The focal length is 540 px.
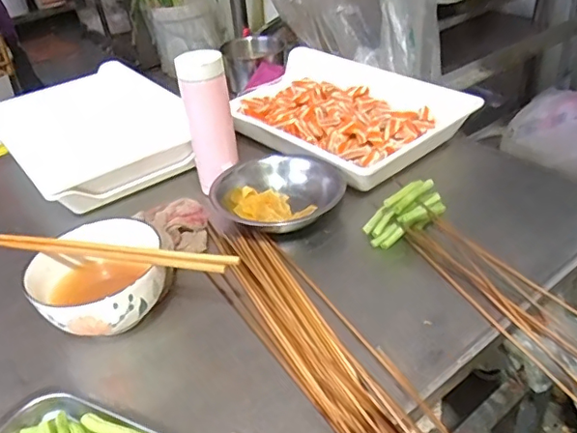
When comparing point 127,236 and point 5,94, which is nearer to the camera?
point 127,236

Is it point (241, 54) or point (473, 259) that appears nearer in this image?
point (473, 259)

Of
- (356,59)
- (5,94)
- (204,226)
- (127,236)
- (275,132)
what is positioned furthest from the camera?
(5,94)

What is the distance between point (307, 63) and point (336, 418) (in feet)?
2.319

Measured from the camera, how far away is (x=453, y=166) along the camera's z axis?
2.353 ft

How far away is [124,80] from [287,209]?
427mm

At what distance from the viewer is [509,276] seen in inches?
21.58

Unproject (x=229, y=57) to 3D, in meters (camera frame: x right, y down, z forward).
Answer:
(-0.110, -0.298, 1.019)

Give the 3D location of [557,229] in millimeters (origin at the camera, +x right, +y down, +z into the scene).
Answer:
(313, 15, 621)

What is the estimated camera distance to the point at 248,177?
2.297 ft

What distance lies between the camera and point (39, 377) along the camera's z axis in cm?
51.4

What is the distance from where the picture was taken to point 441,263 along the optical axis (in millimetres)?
583

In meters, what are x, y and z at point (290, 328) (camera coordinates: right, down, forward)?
(0.002, 0.109, 0.524)

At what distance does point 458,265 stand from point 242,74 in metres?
0.612

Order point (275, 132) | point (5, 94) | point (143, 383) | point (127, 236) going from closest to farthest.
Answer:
point (143, 383), point (127, 236), point (275, 132), point (5, 94)

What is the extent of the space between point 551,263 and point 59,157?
639 mm

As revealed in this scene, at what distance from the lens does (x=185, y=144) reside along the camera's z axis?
737 mm

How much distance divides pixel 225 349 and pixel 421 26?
2.161 feet

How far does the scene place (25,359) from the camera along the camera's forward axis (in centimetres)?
53.3

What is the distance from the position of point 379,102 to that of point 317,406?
0.563 m

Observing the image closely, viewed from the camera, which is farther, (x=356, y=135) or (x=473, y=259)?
(x=356, y=135)

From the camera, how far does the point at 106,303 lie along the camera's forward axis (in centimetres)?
48.6

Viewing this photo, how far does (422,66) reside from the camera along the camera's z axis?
3.110 ft
